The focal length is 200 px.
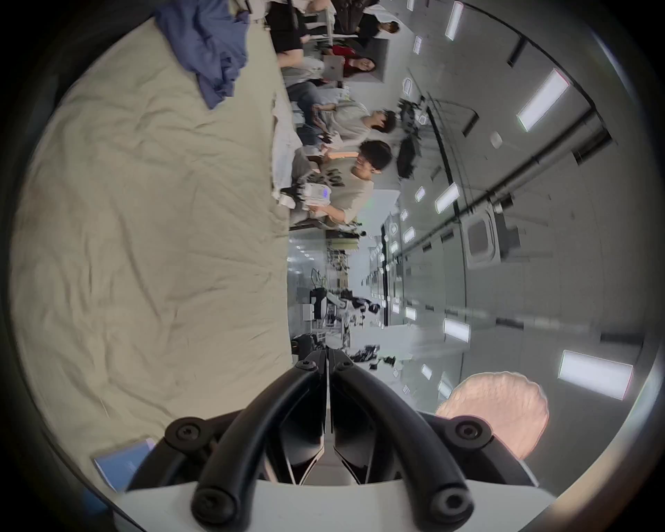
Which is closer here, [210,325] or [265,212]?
[210,325]

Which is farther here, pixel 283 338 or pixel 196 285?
pixel 283 338

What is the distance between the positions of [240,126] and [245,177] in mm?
146

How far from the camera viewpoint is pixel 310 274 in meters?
3.845

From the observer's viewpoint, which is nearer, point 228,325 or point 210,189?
point 210,189

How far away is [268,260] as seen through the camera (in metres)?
0.725

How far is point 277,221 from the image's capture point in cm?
77.9

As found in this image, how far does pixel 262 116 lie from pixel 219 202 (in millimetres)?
330

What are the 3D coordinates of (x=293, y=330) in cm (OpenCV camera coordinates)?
(-58.6, 96.2, 282.2)

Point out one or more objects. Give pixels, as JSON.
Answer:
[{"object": "small blue card", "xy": [121, 464]}, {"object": "blue shirt", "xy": [209, 46]}]

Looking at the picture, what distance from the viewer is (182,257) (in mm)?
304

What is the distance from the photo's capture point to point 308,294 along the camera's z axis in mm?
3721

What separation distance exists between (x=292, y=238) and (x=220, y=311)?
2.252 m

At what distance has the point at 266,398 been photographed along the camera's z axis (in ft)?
0.194

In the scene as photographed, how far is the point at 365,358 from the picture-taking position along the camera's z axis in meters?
2.594

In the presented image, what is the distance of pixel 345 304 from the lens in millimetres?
4361

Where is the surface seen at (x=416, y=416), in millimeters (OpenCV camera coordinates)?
(28, 51, 50)

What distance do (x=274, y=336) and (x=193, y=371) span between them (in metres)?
0.504
